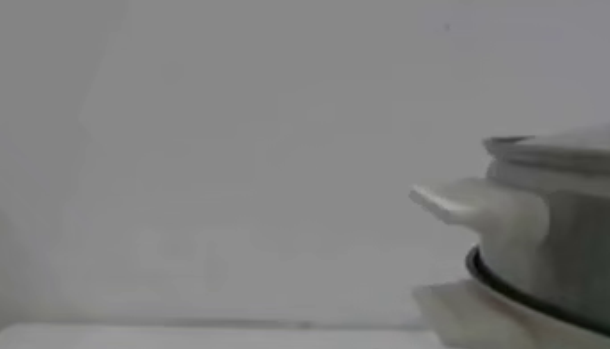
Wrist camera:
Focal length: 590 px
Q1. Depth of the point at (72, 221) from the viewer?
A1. Approximately 607 millimetres.

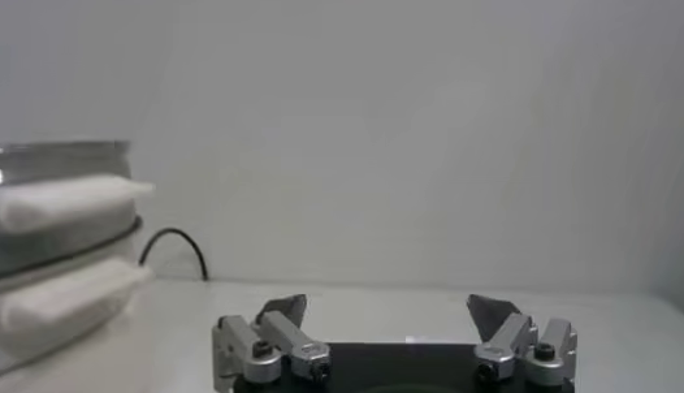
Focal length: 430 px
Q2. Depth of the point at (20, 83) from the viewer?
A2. Approximately 689 millimetres.

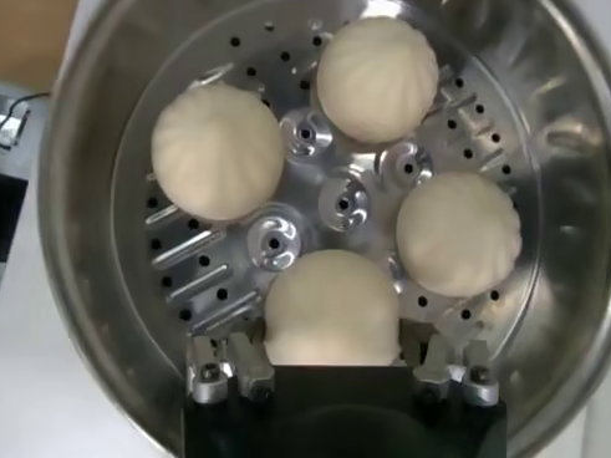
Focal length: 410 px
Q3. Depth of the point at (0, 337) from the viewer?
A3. Approximately 358 millimetres.

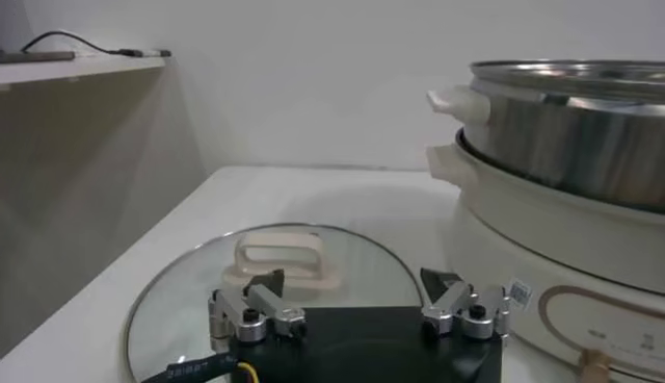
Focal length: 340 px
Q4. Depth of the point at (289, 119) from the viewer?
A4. Approximately 665 millimetres.

